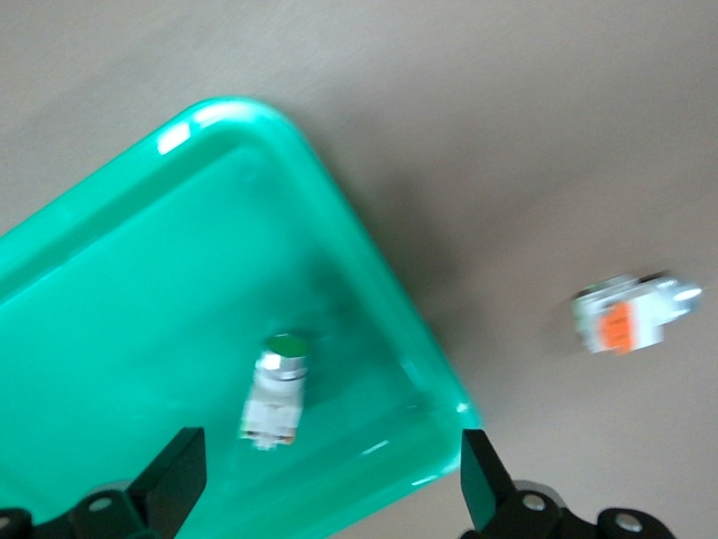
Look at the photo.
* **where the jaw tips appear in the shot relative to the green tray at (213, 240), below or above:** below
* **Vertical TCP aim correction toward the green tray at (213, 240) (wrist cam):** up
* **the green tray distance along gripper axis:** 9 centimeters
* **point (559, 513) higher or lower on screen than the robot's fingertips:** lower
